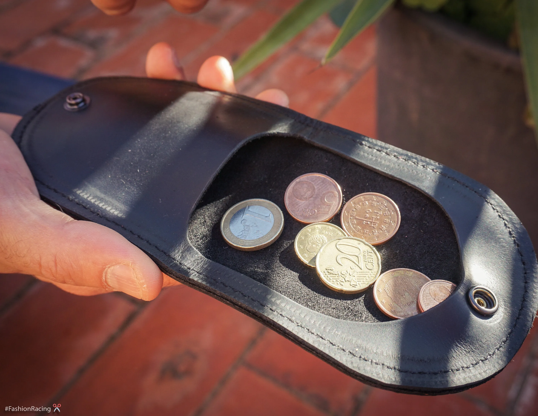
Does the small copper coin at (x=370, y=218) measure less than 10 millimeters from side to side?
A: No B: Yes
A
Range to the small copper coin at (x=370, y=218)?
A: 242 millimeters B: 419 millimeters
A
